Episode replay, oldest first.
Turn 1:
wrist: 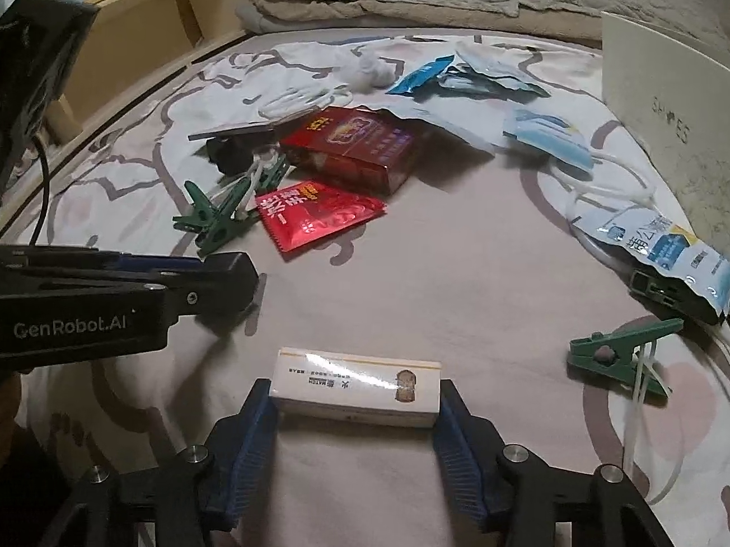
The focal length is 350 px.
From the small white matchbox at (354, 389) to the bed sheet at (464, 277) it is 7.7 centimetres.
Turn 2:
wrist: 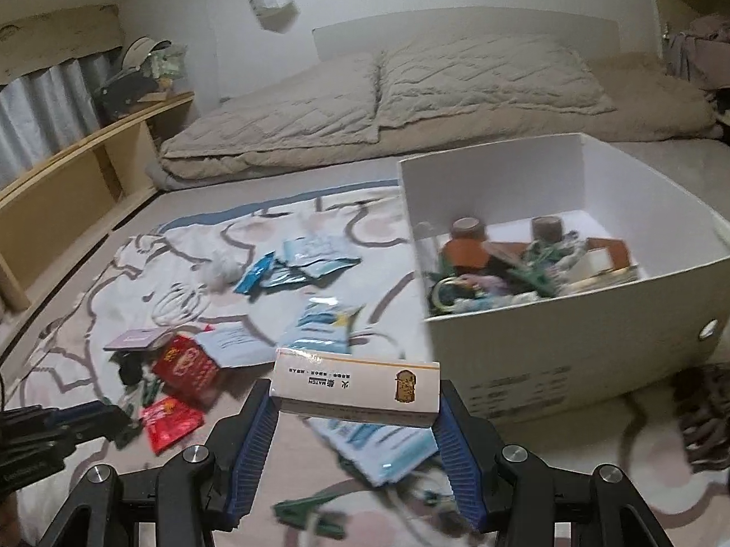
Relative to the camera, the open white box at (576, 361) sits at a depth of 18.0 centimetres.
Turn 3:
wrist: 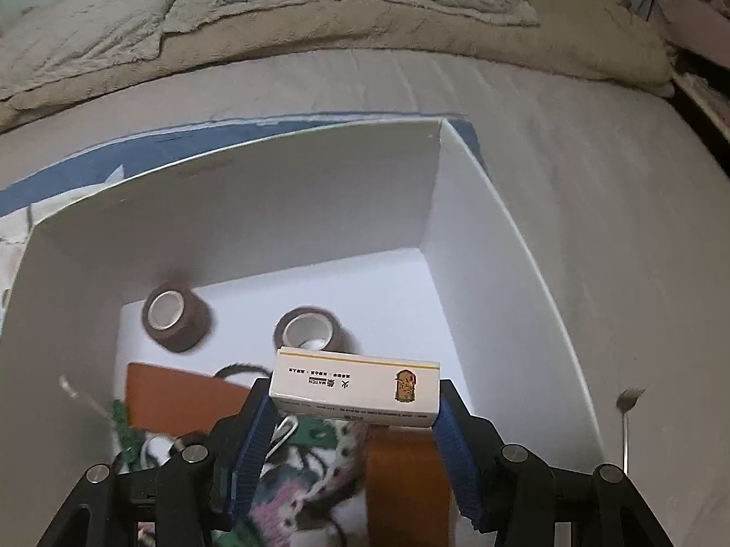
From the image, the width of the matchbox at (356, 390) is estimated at 2.1 centimetres.
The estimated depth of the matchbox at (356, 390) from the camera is 10.6 centimetres.
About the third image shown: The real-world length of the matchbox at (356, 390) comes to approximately 5.4 centimetres.
